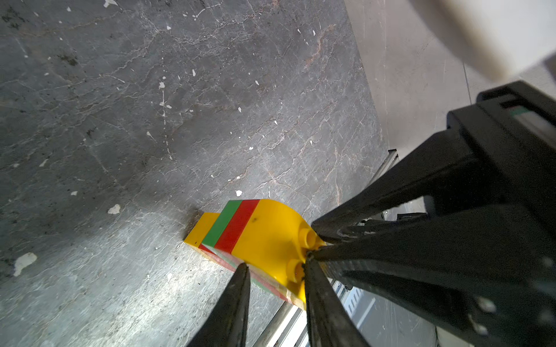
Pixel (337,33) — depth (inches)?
about 17.0 in
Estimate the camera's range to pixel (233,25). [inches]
about 9.9 in
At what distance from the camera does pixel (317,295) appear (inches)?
about 2.8 in
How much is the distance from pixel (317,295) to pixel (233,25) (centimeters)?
about 29.0 cm
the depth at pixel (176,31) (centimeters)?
about 20.4 cm
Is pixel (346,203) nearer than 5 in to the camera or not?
yes
